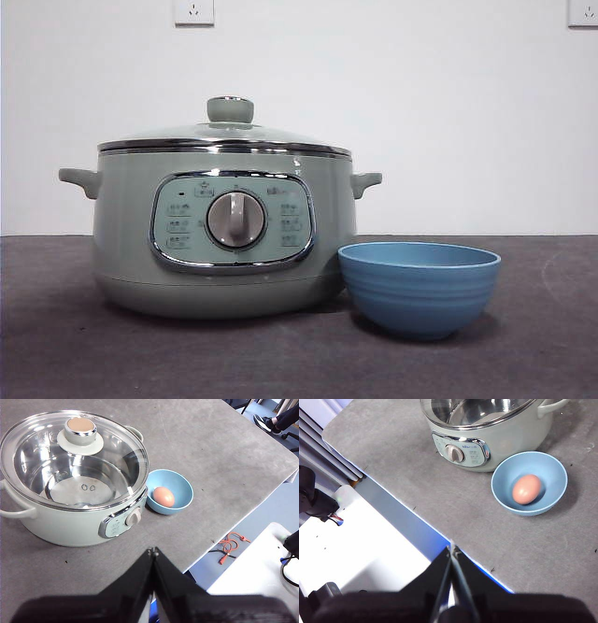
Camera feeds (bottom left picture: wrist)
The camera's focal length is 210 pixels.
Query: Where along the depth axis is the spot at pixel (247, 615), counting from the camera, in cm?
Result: Roughly 5.2 centimeters from the viewpoint.
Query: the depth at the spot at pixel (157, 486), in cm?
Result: Depth: 53.5 centimeters.
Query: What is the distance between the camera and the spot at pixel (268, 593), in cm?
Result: I'd say 50.9 centimeters.
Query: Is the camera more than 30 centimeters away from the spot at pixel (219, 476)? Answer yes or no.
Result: Yes
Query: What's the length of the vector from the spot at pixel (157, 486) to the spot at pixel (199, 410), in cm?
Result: Roughly 47.7 centimeters in a straight line.
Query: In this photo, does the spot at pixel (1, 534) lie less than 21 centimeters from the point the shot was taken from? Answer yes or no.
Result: No
